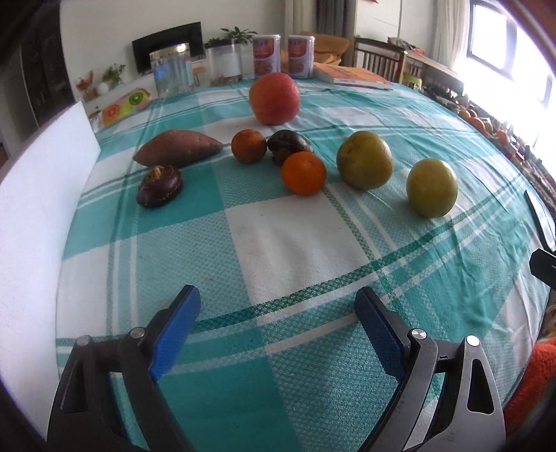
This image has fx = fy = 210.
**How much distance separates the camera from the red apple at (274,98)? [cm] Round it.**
21 centimetres

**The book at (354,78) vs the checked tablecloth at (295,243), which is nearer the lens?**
the checked tablecloth

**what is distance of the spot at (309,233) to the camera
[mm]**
142 millimetres

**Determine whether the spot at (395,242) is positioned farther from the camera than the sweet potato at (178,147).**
no

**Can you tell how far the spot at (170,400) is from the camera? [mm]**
76 millimetres

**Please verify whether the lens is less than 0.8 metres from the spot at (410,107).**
yes

